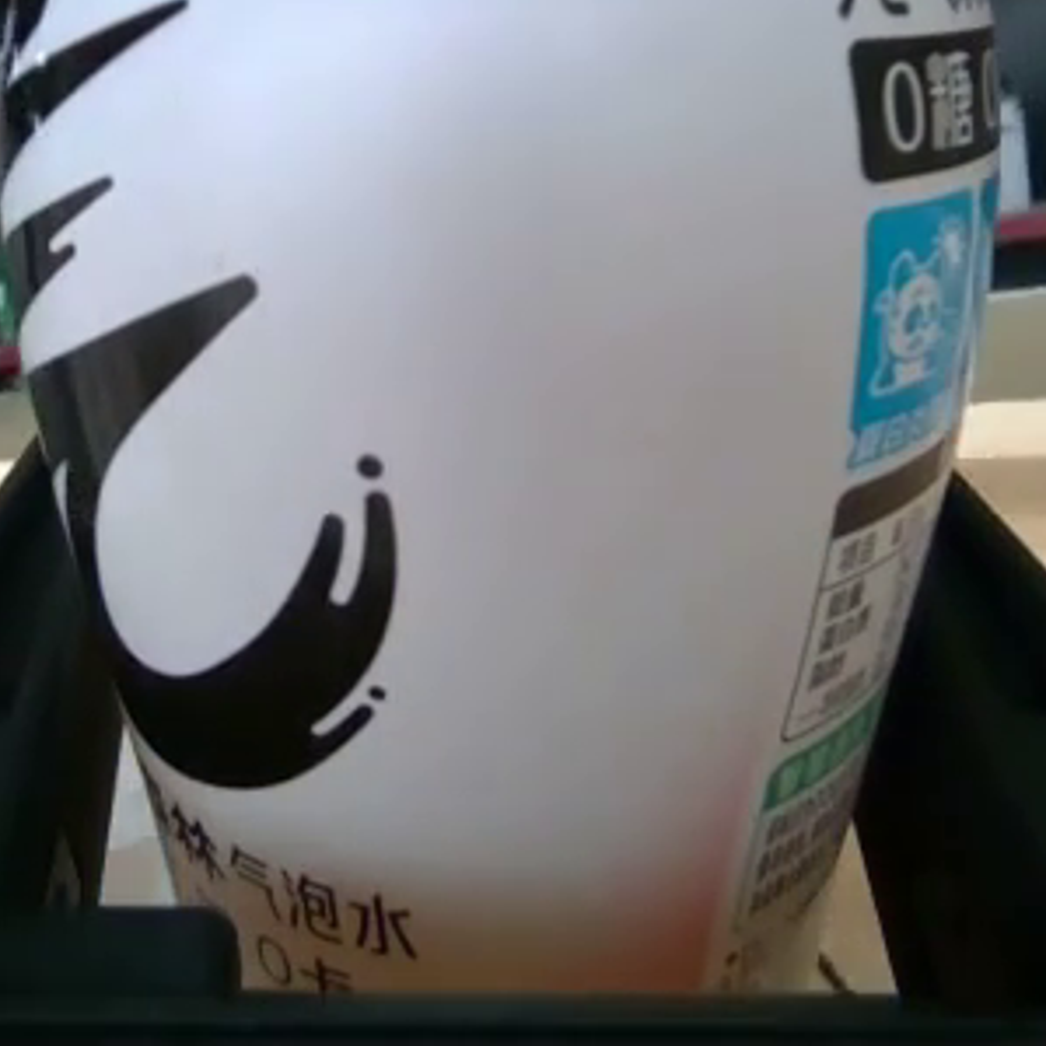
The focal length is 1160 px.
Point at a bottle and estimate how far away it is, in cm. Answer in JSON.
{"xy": [351, 578], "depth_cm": 7.0}
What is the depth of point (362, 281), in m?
0.063
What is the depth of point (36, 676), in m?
0.085
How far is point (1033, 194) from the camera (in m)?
1.762
